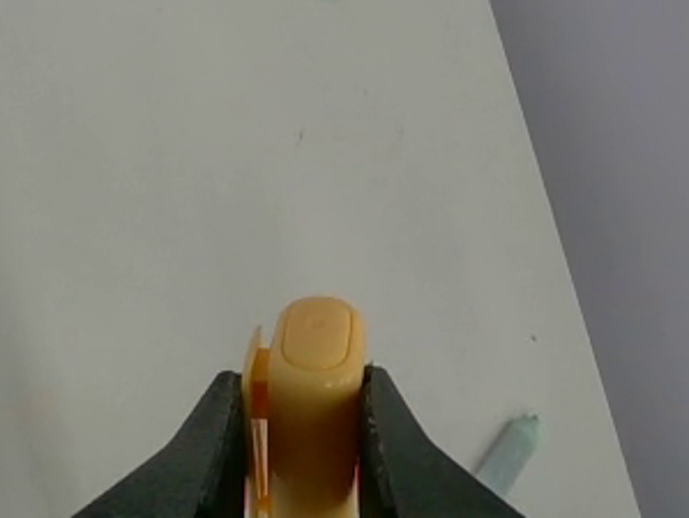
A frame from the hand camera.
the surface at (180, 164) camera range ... 47.0 centimetres
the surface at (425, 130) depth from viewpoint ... 65.6 centimetres
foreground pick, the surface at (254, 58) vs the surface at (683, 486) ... The surface at (254, 58)
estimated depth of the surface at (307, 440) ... 11.1 centimetres
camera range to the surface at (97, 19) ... 45.7 centimetres
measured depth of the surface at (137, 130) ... 45.5 centimetres
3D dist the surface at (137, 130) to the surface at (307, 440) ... 36.9 centimetres
